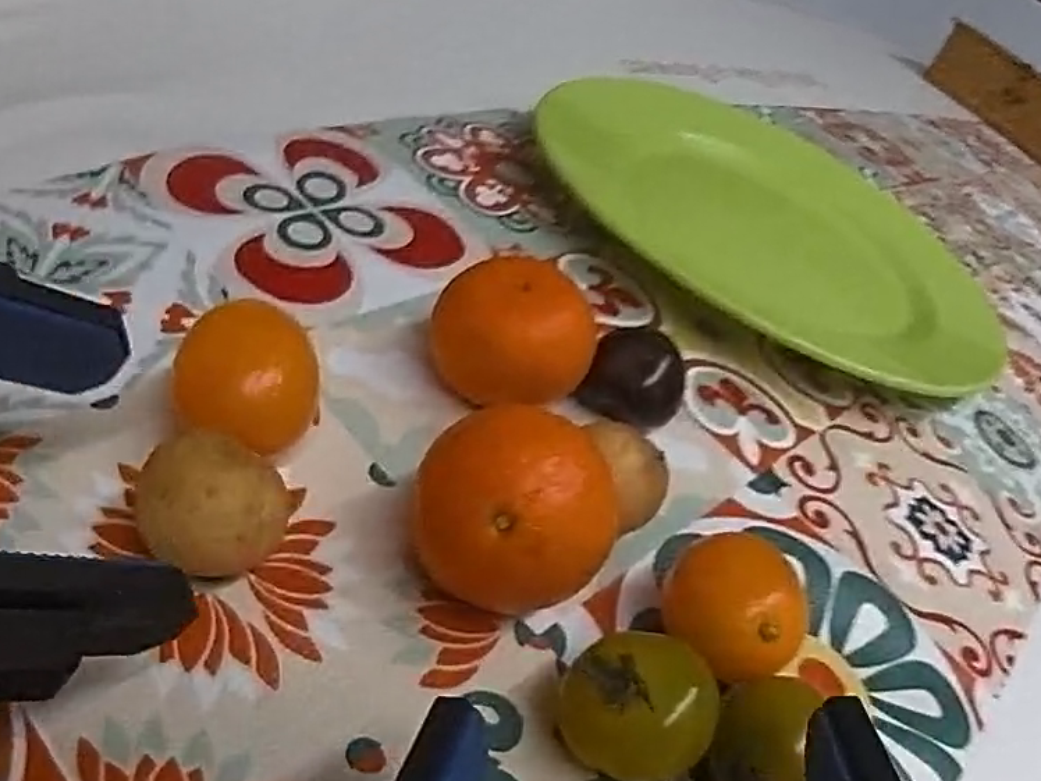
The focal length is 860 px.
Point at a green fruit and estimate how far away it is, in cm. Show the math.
Pixel: (636, 705)
Endpoints: (560, 696), (717, 719)
Size in pixels = √((717 - 560)² + (719 - 696)²) = 159 px
True size ≈ 2.8 cm
Distance from the camera = focal length · true size / size in pixels = 860 · 2.8 / 159 = 15.1 cm
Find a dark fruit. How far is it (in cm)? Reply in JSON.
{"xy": [636, 377], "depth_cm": 21.8}
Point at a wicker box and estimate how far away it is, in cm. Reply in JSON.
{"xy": [992, 82], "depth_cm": 95.3}
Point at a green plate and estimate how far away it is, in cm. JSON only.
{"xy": [768, 227], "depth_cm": 36.1}
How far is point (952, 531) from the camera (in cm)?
26.6
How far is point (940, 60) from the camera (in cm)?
98.1
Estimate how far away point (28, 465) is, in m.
0.143
